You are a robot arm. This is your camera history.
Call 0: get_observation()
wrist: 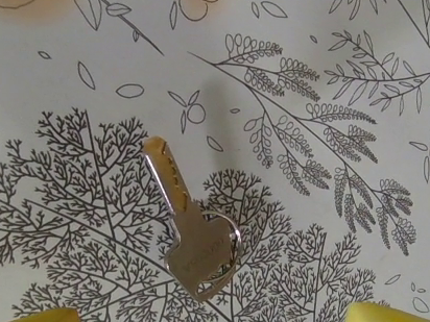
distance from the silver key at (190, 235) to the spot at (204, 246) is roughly 0.006 m
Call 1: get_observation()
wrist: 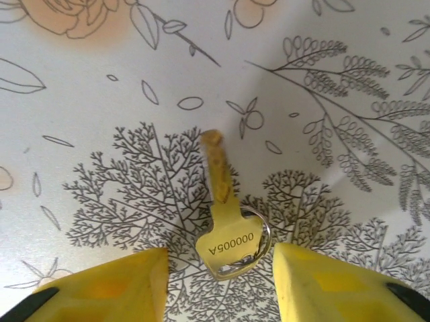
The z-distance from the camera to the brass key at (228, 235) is 0.090 m.
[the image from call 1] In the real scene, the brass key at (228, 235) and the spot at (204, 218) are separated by 0.010 m, point to point.
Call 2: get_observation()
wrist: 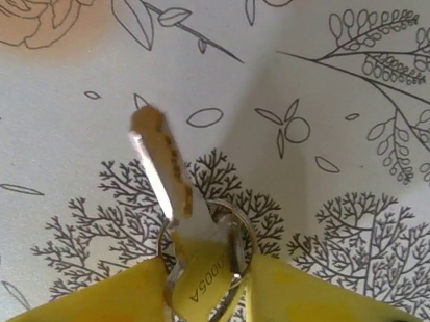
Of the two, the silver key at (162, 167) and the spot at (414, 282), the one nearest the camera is the silver key at (162, 167).
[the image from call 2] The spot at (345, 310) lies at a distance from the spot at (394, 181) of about 0.035 m.
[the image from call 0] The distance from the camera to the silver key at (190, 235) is 0.123 m.
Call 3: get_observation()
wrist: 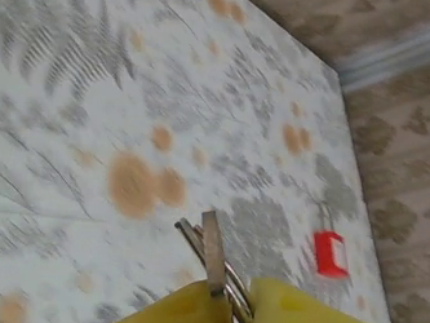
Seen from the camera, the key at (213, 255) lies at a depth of 0.083 m.
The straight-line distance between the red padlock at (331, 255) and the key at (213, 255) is 0.494 m.
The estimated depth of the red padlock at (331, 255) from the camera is 0.553 m.
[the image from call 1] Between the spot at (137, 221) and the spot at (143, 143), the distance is 0.027 m.
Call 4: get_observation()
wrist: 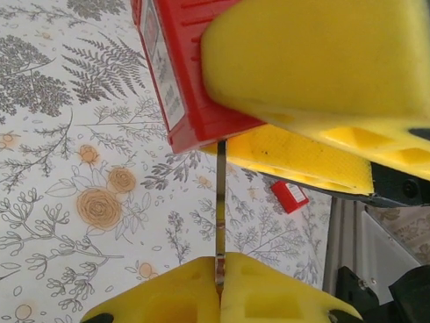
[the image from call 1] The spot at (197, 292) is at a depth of 0.098 m.
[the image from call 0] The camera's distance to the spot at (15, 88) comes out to 0.103 m.
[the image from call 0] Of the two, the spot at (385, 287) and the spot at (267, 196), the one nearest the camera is the spot at (267, 196).
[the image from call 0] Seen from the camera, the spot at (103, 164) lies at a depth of 0.113 m.
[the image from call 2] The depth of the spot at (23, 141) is 0.083 m.
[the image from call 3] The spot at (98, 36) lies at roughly 0.365 m from the camera.
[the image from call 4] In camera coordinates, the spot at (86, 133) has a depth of 0.331 m.
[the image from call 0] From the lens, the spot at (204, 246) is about 0.125 m away.
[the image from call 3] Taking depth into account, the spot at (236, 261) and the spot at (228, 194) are 0.059 m apart.
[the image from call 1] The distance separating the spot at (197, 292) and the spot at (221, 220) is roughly 0.032 m.
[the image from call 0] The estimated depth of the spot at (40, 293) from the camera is 0.111 m.
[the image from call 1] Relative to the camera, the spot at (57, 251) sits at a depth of 0.090 m.
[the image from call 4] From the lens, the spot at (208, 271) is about 0.083 m away.
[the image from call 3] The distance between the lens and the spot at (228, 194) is 0.451 m.
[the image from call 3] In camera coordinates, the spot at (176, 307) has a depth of 0.083 m.
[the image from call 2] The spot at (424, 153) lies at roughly 0.093 m from the camera.
